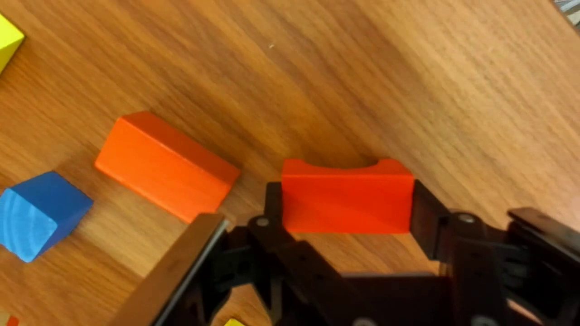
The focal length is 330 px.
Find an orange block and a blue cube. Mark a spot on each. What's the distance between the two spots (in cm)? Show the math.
Orange block: at (152, 157), depth ≈ 15.1 cm
Blue cube: at (45, 206), depth ≈ 16.4 cm
Gap across the image ≈ 6.2 cm
Depth gap = 16.4 - 15.1 = 1.3 cm
Total distance = sqrt(gap across the image^2 + depth gap^2) = sqrt(6.2^2 + 1.3^2) = 6.3 cm
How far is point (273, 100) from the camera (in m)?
0.173
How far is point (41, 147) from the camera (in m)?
0.184
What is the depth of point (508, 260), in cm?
11.7
